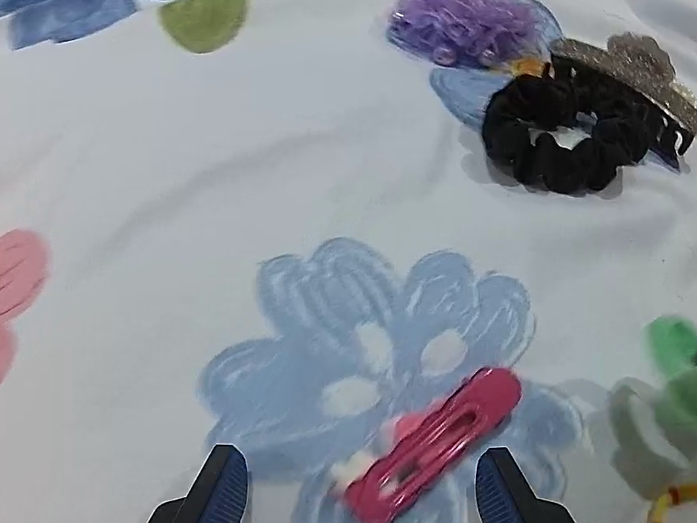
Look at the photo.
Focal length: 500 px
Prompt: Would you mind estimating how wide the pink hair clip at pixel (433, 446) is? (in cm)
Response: ~1.7 centimeters

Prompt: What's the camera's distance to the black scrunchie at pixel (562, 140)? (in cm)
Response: ~18.7 centimeters

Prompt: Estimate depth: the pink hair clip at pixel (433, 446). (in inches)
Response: ~5.2 inches

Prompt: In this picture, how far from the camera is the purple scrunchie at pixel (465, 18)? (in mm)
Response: ~220 millimeters

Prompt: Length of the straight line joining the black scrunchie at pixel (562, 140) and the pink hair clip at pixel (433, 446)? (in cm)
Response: ~14.1 centimeters

